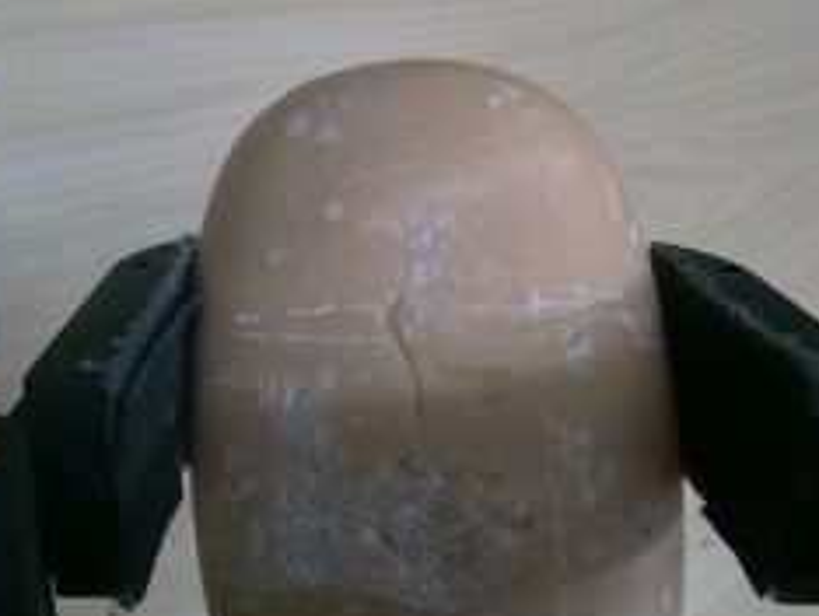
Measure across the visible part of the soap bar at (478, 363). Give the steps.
Physical span ~ 5.1 cm
Edge pixels: (194, 363), (663, 363)
Span in the image = 663 - 194 = 469 px
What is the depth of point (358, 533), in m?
0.074
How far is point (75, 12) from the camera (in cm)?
21.7
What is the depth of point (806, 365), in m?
0.069
